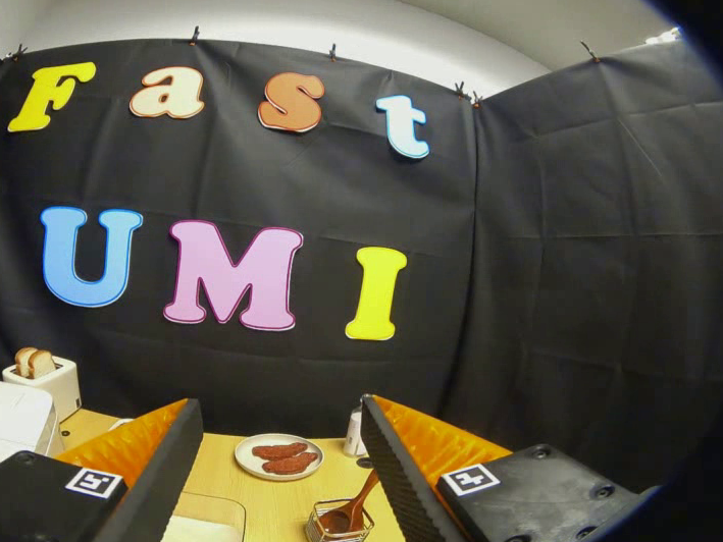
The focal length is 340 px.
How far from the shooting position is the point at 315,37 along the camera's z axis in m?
0.955

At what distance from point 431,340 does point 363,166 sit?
65.8 cm

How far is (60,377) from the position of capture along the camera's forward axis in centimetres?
47.7

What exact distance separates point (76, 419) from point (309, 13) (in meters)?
1.845

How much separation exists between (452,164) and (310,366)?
0.902 m

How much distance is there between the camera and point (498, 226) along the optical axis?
3.514 ft

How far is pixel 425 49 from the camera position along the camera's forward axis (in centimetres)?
118.6

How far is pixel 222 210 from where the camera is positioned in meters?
0.793

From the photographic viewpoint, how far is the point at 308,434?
878mm

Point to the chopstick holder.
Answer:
(339, 530)

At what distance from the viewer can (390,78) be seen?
1025 mm

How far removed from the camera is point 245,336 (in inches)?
32.28

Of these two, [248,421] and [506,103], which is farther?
[506,103]

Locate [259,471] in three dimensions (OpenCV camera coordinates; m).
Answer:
(-0.179, 0.484, 0.543)

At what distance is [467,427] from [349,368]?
1.627 ft

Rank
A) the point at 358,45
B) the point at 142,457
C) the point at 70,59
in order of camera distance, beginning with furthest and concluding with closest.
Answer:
the point at 358,45, the point at 70,59, the point at 142,457

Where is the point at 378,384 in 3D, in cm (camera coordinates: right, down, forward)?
(6.9, 39.7, 96.3)

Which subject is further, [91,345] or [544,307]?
[544,307]
